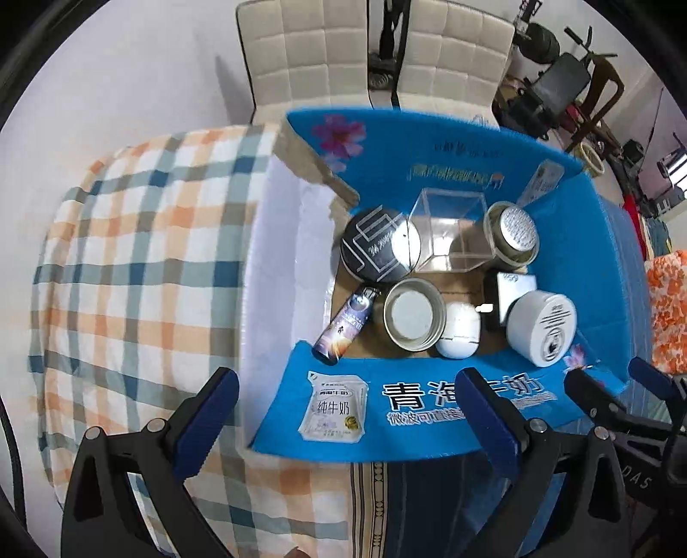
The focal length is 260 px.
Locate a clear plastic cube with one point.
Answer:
(447, 232)

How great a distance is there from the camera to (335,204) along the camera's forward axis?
11.13 inches

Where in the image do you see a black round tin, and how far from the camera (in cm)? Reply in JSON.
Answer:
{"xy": [378, 245], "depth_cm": 24.5}

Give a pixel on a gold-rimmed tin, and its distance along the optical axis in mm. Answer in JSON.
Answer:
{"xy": [412, 313], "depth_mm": 237}

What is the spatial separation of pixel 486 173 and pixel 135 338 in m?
0.480

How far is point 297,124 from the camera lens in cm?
19.8

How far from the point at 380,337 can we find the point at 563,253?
0.252 metres

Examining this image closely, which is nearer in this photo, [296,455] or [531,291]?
[296,455]

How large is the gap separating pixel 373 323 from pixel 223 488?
26.5cm

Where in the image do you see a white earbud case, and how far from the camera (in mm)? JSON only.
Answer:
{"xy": [460, 331], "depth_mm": 239}

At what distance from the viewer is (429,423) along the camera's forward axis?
164 mm

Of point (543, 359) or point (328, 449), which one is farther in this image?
point (543, 359)

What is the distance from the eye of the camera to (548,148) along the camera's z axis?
0.600ft

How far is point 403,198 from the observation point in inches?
11.30

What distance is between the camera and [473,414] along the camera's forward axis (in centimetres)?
9.5

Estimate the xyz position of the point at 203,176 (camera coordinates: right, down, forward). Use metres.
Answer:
(-0.203, -0.172, 0.316)

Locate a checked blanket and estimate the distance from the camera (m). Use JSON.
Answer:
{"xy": [129, 275], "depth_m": 0.285}

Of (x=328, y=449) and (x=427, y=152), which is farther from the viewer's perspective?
(x=427, y=152)

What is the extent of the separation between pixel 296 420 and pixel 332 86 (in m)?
1.026

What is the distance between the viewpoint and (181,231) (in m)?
0.299

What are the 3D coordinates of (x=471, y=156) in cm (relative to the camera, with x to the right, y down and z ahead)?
(13.1, -14.3, 22.1)

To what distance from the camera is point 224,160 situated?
12.65 inches

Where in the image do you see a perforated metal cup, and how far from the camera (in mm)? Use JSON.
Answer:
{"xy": [513, 234], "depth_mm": 223}
